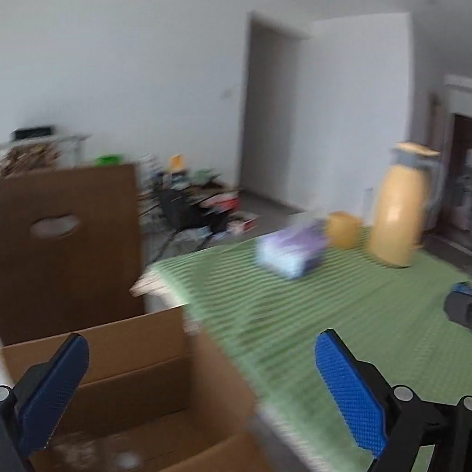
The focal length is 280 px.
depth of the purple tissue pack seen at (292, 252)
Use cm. Somewhere near 50.0 centimeters.
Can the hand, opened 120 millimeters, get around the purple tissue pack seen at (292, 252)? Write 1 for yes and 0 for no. 1
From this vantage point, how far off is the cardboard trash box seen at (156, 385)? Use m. I'd estimate 0.414 meters.
